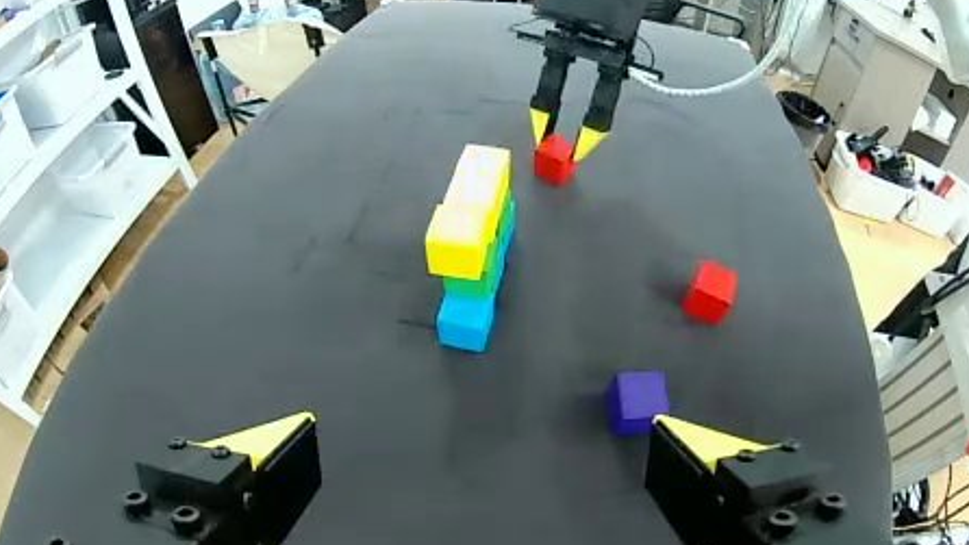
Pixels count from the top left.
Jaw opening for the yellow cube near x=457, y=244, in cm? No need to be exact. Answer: Around 3 centimetres, I'd say.
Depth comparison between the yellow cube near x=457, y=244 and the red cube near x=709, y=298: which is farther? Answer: I'd go with the red cube.
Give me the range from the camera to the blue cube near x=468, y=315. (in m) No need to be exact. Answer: The camera is 0.29 metres from the blue cube near x=468, y=315.
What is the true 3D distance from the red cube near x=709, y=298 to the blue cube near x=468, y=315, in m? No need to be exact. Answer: I get 0.17 metres.
